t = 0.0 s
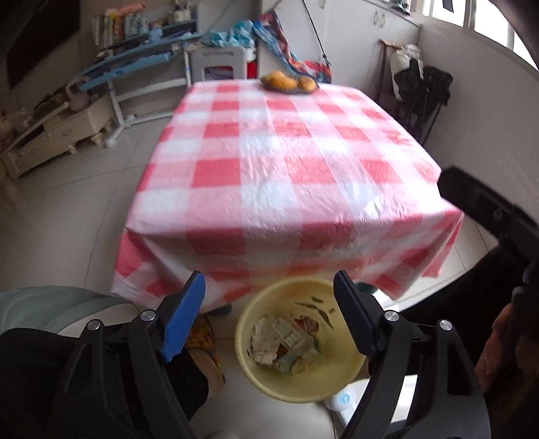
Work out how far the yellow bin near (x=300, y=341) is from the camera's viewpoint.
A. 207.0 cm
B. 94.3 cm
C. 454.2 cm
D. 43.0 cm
D. 43.0 cm
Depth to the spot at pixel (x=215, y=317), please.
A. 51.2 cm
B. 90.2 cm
A. 51.2 cm
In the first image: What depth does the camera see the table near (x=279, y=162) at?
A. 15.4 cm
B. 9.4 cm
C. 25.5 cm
C. 25.5 cm
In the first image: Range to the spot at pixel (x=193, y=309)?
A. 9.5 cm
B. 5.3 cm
A. 9.5 cm
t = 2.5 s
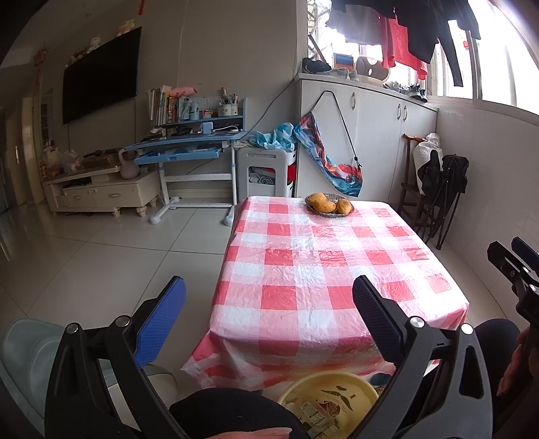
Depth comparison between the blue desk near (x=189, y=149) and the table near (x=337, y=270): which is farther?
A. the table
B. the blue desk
B. the blue desk
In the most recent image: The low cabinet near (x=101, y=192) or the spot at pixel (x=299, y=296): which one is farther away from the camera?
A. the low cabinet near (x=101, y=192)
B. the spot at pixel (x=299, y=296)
A. the low cabinet near (x=101, y=192)
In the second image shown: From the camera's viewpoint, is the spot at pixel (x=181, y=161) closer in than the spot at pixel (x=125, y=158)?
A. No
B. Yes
A. No
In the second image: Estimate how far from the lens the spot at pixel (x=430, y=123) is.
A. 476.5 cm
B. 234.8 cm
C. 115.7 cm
C. 115.7 cm
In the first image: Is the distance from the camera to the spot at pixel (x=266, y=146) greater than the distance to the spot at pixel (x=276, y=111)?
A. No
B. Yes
A. No
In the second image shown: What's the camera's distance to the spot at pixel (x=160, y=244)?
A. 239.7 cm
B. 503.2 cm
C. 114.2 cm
C. 114.2 cm
